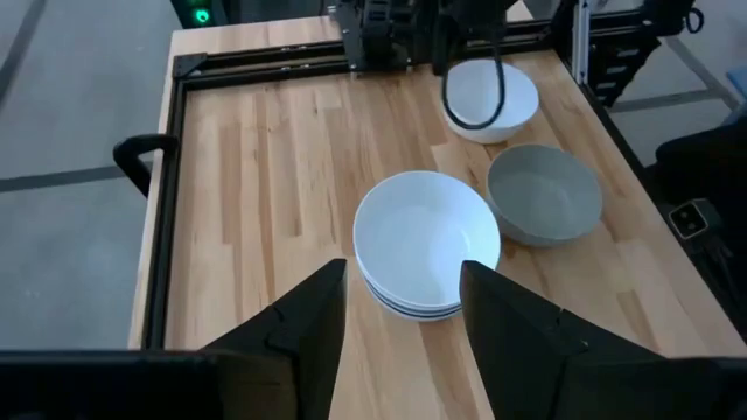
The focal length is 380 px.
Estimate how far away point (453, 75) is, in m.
0.648
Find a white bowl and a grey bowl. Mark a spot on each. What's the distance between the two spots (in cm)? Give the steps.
White bowl: pixel (473, 76), depth ~ 66.3 cm
Grey bowl: pixel (543, 186), depth ~ 59.1 cm
Difference in the image plane ~ 21.8 cm
Depth difference = 66.3 - 59.1 = 7.2 cm
Total distance = sqrt(difference in the image plane**2 + depth difference**2) = sqrt(21.8**2 + 7.2**2) = 23.0 cm
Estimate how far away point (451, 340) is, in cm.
48.0
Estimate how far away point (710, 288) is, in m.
0.517
